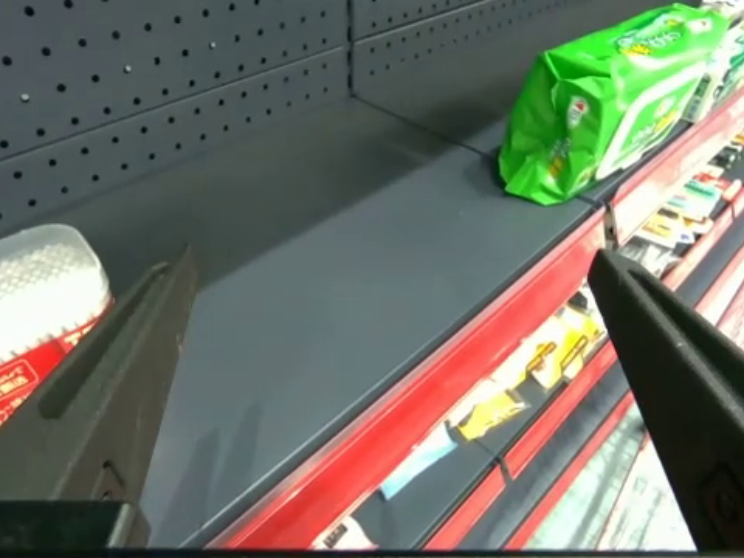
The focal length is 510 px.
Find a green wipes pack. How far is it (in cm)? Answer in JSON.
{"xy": [608, 101], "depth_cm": 33.3}
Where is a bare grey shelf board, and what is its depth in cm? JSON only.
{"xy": [327, 233], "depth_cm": 38.7}
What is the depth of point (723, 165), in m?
1.170
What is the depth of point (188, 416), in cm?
27.6
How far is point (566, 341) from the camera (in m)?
0.763
